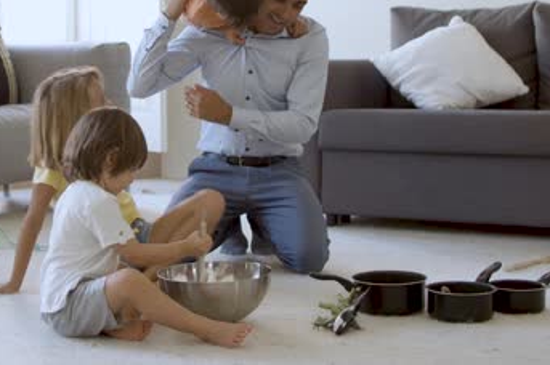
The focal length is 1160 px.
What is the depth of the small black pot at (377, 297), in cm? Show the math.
Edges: (310, 276), (426, 276)
True size ~ 24.5 cm
Apparent size = 426 - 310 = 116 px
Depth = focal length * true size / apparent size = 1160 * 24.5 / 116 = 245.0 cm
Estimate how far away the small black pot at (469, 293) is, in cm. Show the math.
Edges: (426, 291), (501, 266)
True size ~ 16.5 cm
Apparent size = sqrt((501 - 426)**2 + (291 - 266)**2) = 79 px
Depth = focal length * true size / apparent size = 1160 * 16.5 / 79 = 242.3 cm
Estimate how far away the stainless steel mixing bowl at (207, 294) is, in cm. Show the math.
Edges: (157, 283), (270, 283)
True size ~ 22.5 cm
Apparent size = 270 - 157 = 113 px
Depth = focal length * true size / apparent size = 1160 * 22.5 / 113 = 231.0 cm
